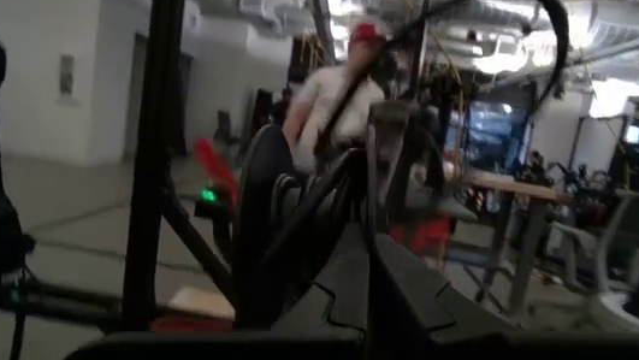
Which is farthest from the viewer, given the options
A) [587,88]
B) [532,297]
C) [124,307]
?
[587,88]

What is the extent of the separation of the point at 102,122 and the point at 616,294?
19.128 feet

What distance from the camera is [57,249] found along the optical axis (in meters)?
2.837

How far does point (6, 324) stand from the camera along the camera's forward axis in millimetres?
1841

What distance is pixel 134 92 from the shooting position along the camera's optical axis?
5.869 meters

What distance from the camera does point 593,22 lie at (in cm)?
437.8

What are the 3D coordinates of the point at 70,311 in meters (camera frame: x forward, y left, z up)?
(0.622, 0.393, -0.207)

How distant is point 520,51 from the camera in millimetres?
5004

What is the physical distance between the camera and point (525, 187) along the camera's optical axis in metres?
2.579

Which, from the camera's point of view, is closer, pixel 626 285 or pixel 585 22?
pixel 626 285

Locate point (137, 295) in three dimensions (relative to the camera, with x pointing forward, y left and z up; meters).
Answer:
(0.605, 0.279, -0.178)

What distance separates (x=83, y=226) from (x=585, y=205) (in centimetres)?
439.0

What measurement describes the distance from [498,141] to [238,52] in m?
3.712

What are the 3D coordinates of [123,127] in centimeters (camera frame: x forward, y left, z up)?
(579.5, 286.9, 77.3)

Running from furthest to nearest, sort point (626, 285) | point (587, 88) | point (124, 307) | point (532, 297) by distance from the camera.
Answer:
1. point (587, 88)
2. point (532, 297)
3. point (626, 285)
4. point (124, 307)

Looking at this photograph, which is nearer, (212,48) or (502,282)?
(502,282)

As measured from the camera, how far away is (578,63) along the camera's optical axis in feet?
15.967

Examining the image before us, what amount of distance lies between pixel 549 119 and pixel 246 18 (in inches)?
171.57

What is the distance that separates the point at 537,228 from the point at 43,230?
3.714 m

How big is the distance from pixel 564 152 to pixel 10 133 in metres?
7.297

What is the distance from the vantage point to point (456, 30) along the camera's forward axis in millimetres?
4994

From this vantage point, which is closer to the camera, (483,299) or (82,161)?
(483,299)

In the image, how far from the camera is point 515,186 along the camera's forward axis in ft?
8.534
